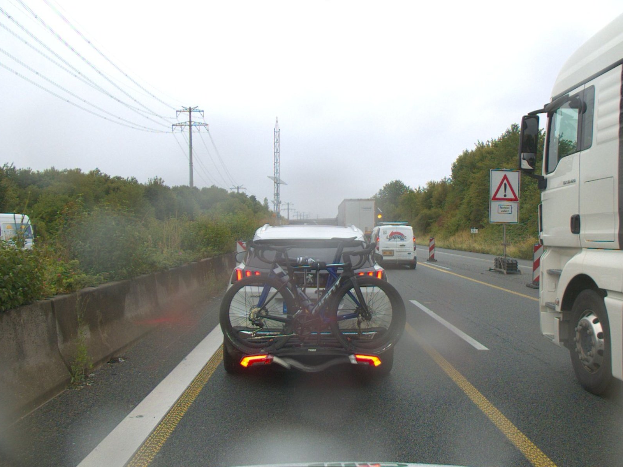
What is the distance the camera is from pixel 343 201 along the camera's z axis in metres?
52.0

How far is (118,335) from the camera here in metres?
7.92

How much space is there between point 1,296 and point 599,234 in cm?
528

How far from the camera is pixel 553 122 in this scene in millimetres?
6804

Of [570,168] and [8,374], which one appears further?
[570,168]

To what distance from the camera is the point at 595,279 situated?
21.0 feet

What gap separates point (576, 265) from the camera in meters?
6.80

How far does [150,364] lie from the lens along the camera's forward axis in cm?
728

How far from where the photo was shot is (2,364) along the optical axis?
5.15 m

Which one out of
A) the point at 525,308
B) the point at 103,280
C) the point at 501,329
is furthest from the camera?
the point at 525,308

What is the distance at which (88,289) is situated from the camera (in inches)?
287

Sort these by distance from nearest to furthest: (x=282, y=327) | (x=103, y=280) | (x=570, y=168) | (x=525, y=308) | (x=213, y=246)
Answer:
(x=282, y=327), (x=570, y=168), (x=103, y=280), (x=525, y=308), (x=213, y=246)

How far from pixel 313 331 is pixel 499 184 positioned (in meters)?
20.3

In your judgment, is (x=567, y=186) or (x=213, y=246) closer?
(x=567, y=186)

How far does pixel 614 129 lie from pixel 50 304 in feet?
18.0

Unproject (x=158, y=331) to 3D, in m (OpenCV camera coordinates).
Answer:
(-2.30, 1.40, 9.48)

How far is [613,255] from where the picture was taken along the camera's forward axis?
5.68 m

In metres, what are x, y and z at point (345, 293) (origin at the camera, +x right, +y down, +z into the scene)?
(0.30, 0.50, 5.50)

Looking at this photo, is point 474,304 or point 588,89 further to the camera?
point 474,304

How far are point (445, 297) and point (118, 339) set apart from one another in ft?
28.6

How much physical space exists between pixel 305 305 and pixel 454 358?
8.17ft

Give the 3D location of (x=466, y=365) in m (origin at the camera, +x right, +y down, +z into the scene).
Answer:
(1.76, 1.44, 7.14)

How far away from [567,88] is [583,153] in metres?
0.85
